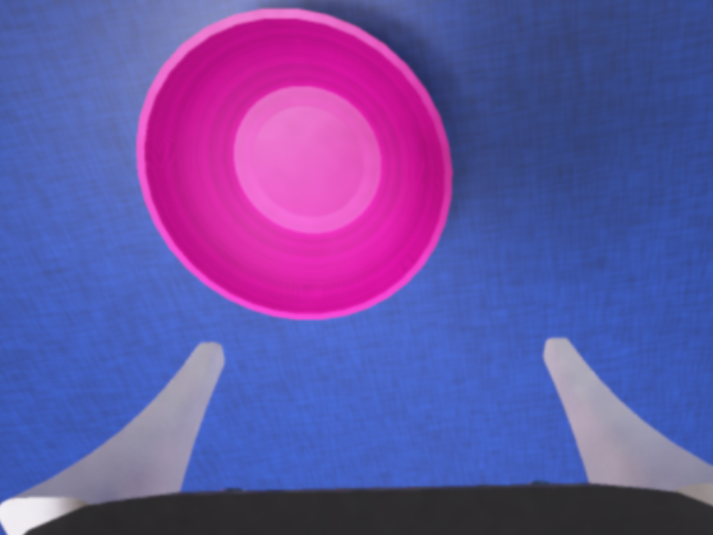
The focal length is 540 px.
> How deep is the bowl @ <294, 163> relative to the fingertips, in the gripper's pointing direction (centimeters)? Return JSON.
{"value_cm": 16.7}
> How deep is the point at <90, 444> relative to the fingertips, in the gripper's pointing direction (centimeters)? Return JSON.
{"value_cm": 16.9}
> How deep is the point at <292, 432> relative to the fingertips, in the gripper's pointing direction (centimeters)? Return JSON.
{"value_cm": 16.7}
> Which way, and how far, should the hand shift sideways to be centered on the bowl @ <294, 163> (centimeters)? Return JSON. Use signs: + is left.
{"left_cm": 4.4}
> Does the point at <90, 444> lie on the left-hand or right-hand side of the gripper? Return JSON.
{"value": "left"}
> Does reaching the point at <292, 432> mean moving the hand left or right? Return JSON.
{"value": "left"}
